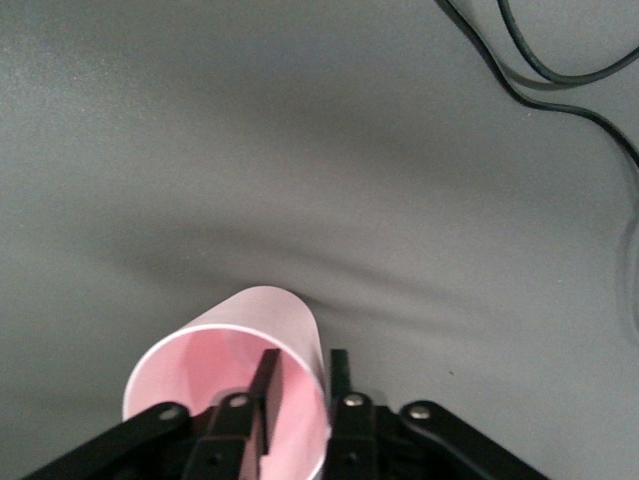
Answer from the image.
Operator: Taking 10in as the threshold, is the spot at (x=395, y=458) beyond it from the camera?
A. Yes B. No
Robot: B.
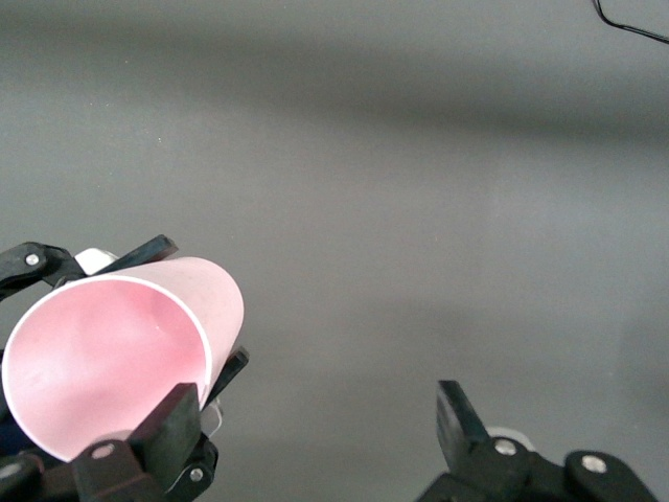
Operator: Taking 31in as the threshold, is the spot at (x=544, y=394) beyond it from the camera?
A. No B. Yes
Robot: A.
